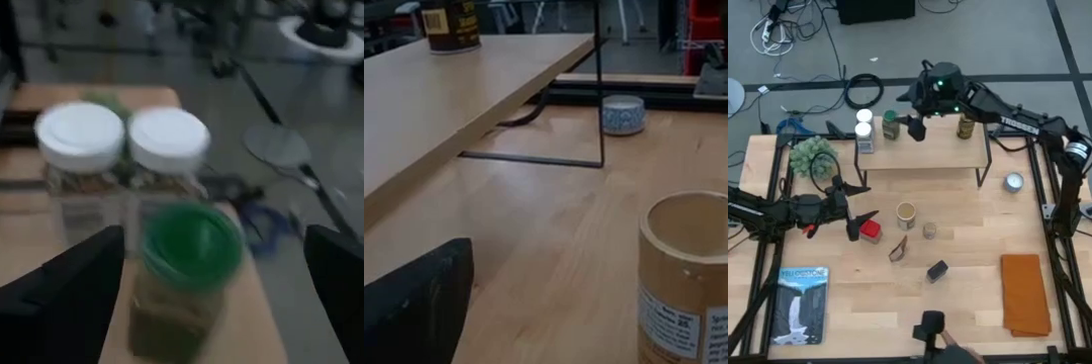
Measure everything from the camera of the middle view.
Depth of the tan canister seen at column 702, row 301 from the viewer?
That's 7.2 in.

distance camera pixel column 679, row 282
Estimated at 7.2 in.

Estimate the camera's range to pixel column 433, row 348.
Looks like 3.3 in.

